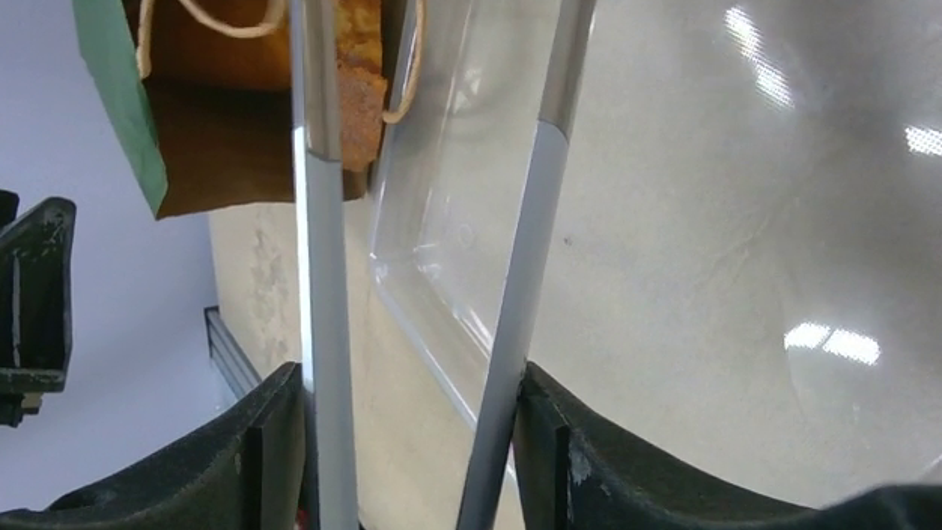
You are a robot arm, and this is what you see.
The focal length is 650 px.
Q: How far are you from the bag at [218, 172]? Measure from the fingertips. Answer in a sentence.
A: The gap from the gripper tips to the bag at [218, 172] is around 9.2 in.
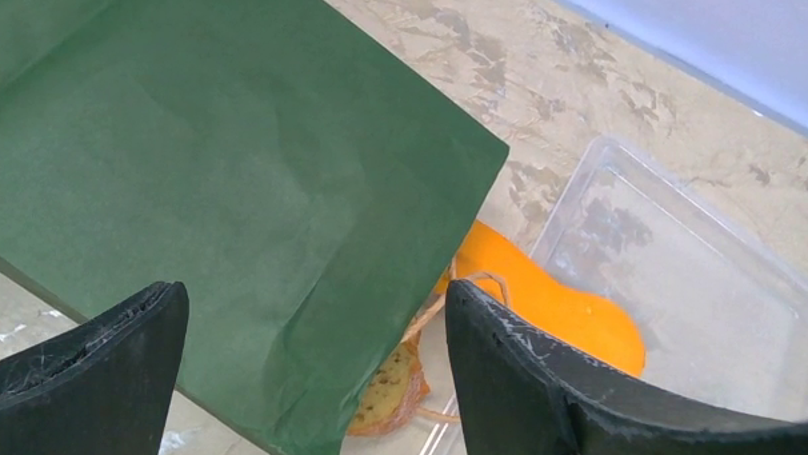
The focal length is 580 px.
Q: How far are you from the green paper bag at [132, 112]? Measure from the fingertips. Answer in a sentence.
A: The gap from the gripper tips to the green paper bag at [132, 112] is around 6.3 in.
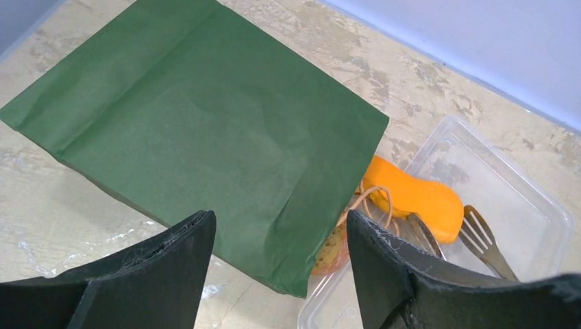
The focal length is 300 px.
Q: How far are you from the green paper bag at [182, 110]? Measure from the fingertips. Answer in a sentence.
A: The gap from the gripper tips to the green paper bag at [182, 110] is around 6.0 in.
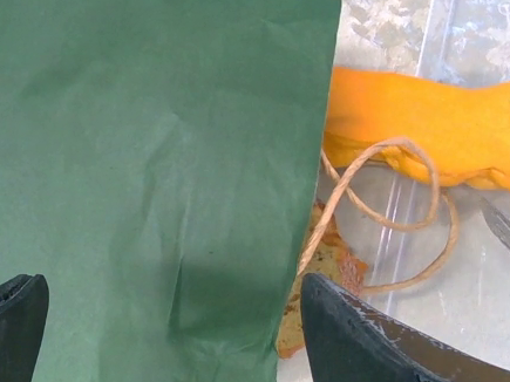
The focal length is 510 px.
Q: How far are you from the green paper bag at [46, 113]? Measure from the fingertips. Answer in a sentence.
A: The gap from the gripper tips to the green paper bag at [46, 113] is around 5.0 in.
